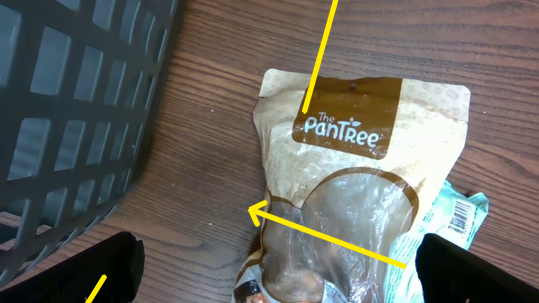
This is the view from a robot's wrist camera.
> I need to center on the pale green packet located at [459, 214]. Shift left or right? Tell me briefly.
Right!
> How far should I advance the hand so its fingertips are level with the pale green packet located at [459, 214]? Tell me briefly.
Estimated 10.1cm.
